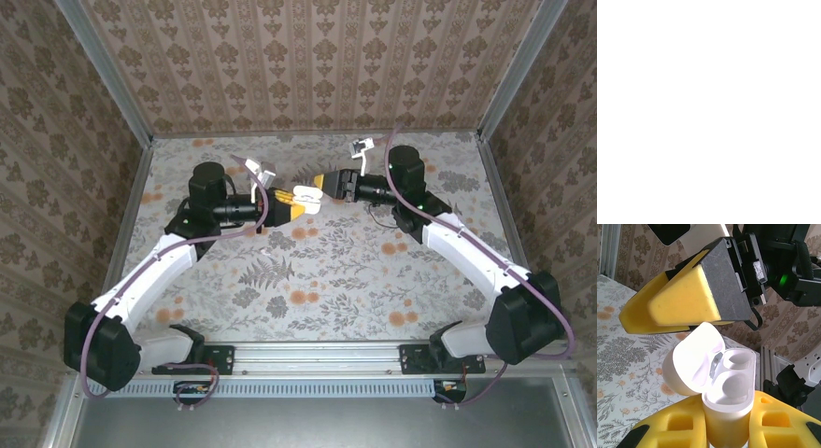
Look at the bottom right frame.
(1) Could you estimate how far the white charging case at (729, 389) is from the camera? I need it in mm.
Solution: 80 millimeters
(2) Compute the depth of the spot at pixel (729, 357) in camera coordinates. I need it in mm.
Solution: 106 millimeters
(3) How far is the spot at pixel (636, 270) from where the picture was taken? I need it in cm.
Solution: 77.3 centimeters
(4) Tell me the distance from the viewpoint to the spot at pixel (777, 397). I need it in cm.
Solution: 50.5 centimeters
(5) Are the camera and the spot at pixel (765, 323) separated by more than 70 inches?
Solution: nope
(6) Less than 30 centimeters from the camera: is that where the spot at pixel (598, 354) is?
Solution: nope
